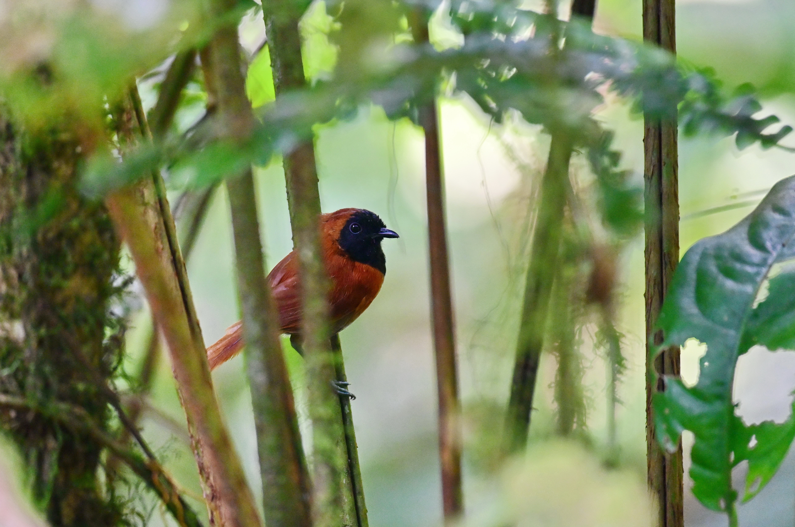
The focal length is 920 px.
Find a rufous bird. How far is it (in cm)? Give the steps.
Position in the image: (342, 269)
Endpoints: (210, 368), (388, 229)
Apparent size = √((388 − 210)² + (368 − 229)²) = 226 px
True size ≈ 12.0 cm
Distance = focal length × true size / apparent size = 920 × 12.0 / 226 = 48.8 cm
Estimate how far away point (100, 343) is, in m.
0.39
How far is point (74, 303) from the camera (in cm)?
38.2
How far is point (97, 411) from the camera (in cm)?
37.4
